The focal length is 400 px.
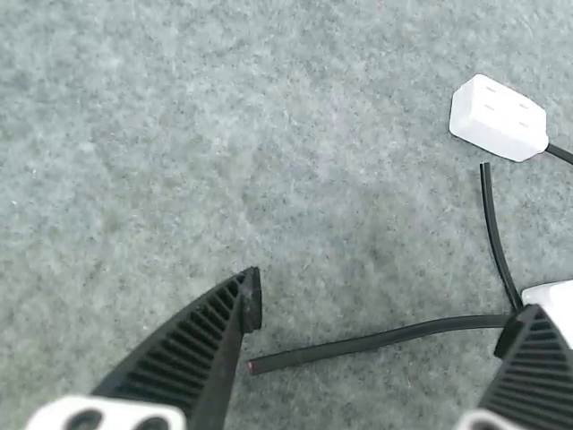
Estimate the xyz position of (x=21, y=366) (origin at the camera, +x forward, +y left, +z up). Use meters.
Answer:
(0.127, 0.086, -0.048)

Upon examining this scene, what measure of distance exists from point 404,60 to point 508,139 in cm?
6.9

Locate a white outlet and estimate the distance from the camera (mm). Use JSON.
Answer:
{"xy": [498, 117], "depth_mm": 206}

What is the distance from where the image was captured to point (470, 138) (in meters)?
0.216

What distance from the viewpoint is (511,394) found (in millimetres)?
91

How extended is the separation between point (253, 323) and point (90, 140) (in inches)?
3.81

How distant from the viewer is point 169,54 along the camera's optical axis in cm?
17.9

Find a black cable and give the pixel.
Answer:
(377,338)

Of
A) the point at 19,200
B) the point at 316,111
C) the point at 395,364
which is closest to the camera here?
the point at 19,200

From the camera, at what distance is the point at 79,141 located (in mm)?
155

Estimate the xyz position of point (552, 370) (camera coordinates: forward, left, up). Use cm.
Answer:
(9.5, -6.1, -3.6)

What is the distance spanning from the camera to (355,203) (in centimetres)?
18.2

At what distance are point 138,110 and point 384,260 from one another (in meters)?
0.121

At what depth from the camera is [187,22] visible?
0.187 m

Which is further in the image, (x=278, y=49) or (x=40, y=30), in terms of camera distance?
(x=278, y=49)

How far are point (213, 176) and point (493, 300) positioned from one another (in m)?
0.139

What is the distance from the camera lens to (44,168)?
0.487ft

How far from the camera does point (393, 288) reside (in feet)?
0.571

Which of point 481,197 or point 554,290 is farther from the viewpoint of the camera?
point 481,197
